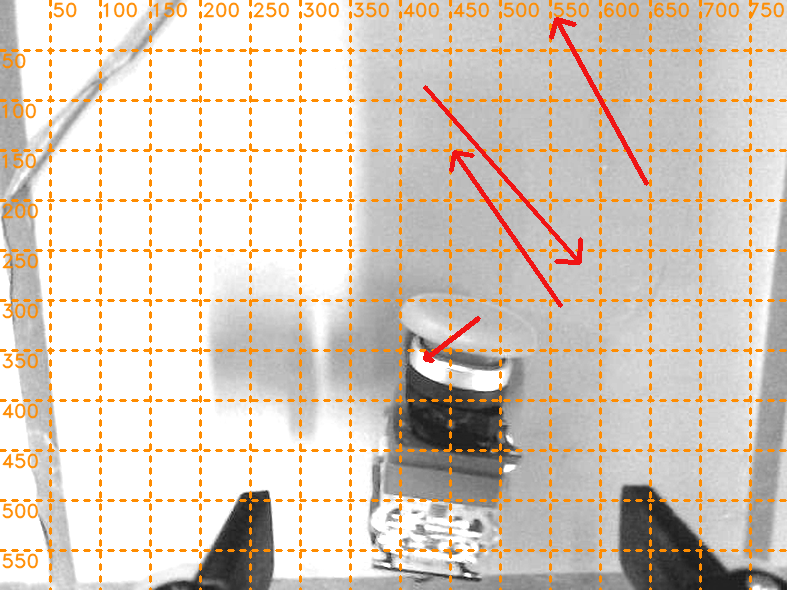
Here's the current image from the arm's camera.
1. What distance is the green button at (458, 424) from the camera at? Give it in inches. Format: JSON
{"answer_in": 6.4}
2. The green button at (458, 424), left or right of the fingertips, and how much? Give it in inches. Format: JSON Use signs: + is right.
{"right_in": 0.2}
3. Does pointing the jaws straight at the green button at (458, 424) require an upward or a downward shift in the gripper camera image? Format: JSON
{"answer": "up"}
